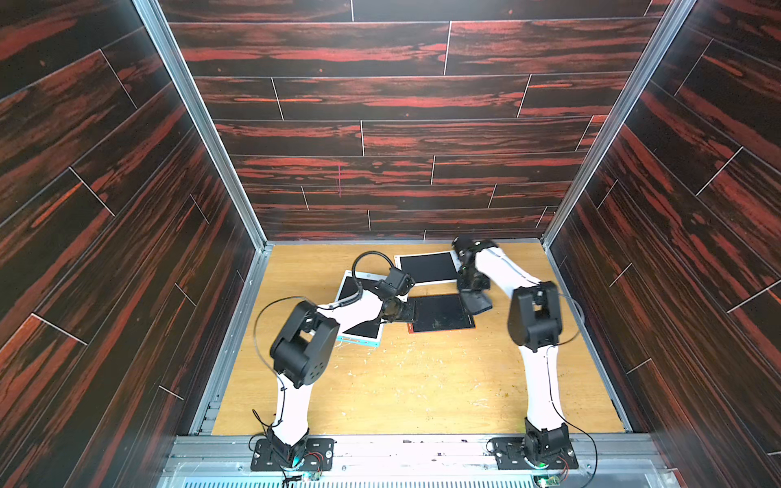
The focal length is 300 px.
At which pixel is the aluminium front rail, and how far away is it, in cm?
(367, 462), 74.3 cm
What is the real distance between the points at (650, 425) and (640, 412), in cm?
3.8
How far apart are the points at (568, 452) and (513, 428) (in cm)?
13.3
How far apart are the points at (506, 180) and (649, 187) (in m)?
0.383
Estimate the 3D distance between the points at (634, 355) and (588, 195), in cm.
52.6
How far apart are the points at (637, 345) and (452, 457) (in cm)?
57.9
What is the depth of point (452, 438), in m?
0.787
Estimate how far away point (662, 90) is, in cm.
73.2
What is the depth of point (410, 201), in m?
1.086
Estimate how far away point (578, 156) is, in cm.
96.5
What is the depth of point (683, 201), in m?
0.673
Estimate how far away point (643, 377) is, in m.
0.790
